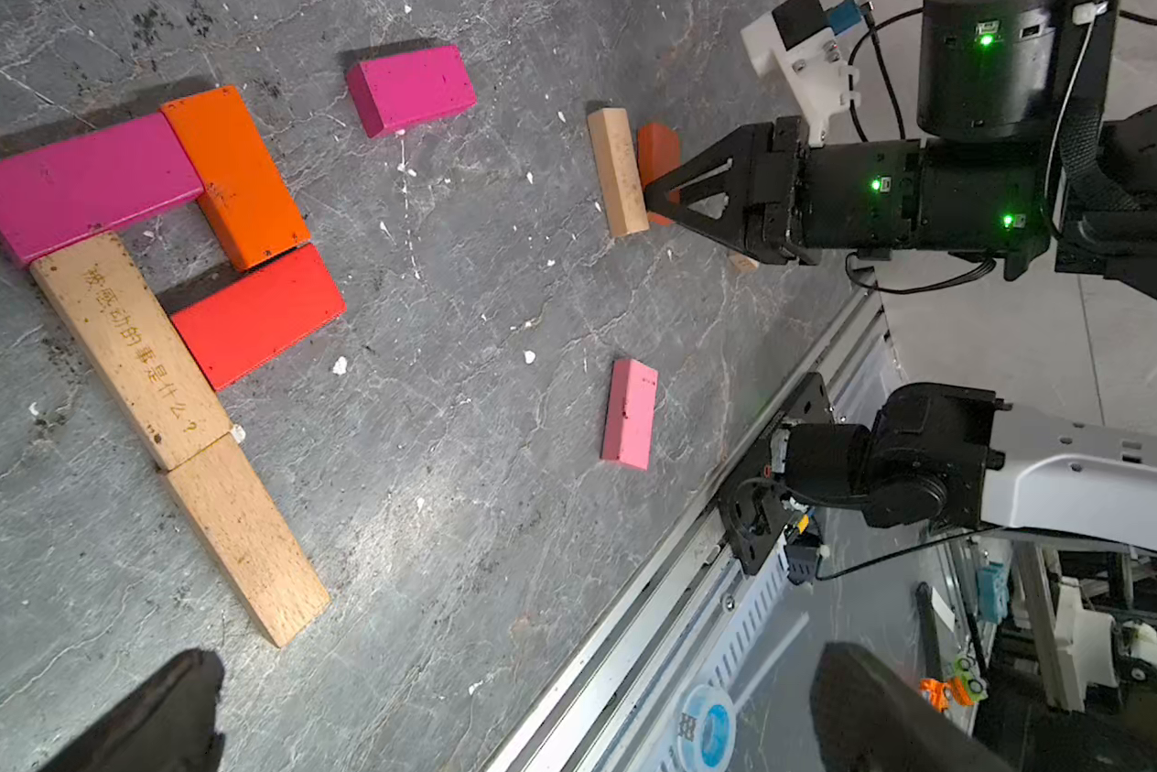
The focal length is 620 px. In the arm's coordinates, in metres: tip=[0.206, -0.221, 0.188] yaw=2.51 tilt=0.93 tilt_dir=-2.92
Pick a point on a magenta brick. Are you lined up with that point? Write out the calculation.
Magenta brick: pixel (409, 87)
Spot straight below the gripper: (220, 568)
Error right in the picture ≈ 0.064 m
Error up in the picture ≈ 0.192 m
Picture right, in the arm's axes = (cos(yaw), sin(yaw)) = (cos(2.51), sin(2.51)) = (-0.807, 0.590)
Picture up, in the arm's axes = (-sin(yaw), cos(yaw)) = (-0.590, -0.807)
Move = error right · picture right + error up · picture up = 0.064 · (-0.807, 0.590) + 0.192 · (-0.590, -0.807) = (-0.165, -0.117) m
Goal = tip + move = (0.206, -0.221) + (-0.165, -0.117) = (0.041, -0.338) m
Length of the move = √((-0.165)² + (-0.117)²) = 0.202 m
Lined up (within 0.02 m)? 0.202 ≥ 0.02, so no
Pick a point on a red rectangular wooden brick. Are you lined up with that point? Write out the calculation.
Red rectangular wooden brick: pixel (257, 316)
Spot straight below the gripper: (220, 568)
Error right in the picture ≈ 0.004 m
Error up in the picture ≈ 0.084 m
Picture right, in the arm's axes = (cos(yaw), sin(yaw)) = (cos(2.51), sin(2.51)) = (-0.807, 0.590)
Picture up, in the arm's axes = (-sin(yaw), cos(yaw)) = (-0.590, -0.807)
Move = error right · picture right + error up · picture up = 0.004 · (-0.807, 0.590) + 0.084 · (-0.590, -0.807) = (-0.053, -0.065) m
Goal = tip + move = (0.206, -0.221) + (-0.053, -0.065) = (0.153, -0.286) m
Length of the move = √((-0.053)² + (-0.065)²) = 0.084 m
Lined up (within 0.02 m)? 0.084 ≥ 0.02, so no
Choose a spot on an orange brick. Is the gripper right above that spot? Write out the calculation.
Orange brick: pixel (251, 210)
Spot straight below the gripper: (220, 568)
Error right in the picture ≈ -0.001 m
Error up in the picture ≈ 0.121 m
Picture right, in the arm's axes = (cos(yaw), sin(yaw)) = (cos(2.51), sin(2.51)) = (-0.807, 0.590)
Picture up, in the arm's axes = (-sin(yaw), cos(yaw)) = (-0.590, -0.807)
Move = error right · picture right + error up · picture up = -0.001 · (-0.807, 0.590) + 0.121 · (-0.590, -0.807) = (-0.071, -0.098) m
Goal = tip + move = (0.206, -0.221) + (-0.071, -0.098) = (0.135, -0.319) m
Length of the move = √((-0.071)² + (-0.098)²) = 0.121 m
Lined up (within 0.02 m)? 0.121 ≥ 0.02, so no
